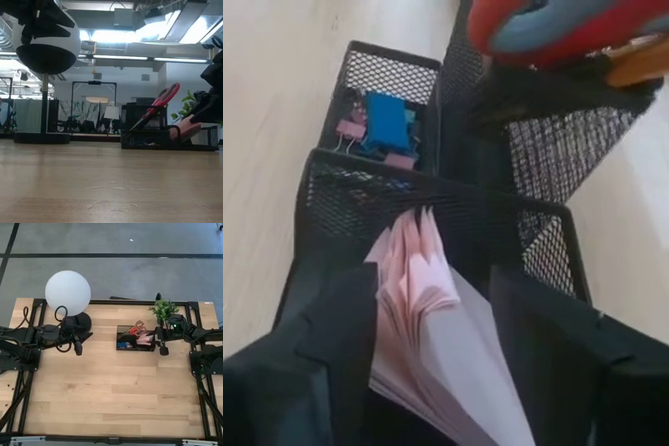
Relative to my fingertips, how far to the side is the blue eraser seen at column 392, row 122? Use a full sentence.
In the left-right direction, the blue eraser seen at column 392, row 122 is displaced from the claw by 10 mm left.

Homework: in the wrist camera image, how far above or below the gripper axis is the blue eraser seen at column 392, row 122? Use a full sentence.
To line the gripper up with the blue eraser seen at column 392, row 122 in its own frame, it must move 28 mm up.

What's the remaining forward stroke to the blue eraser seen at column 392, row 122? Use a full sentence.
The remaining forward travel before the fingers are even with the blue eraser seen at column 392, row 122 is 128 mm.

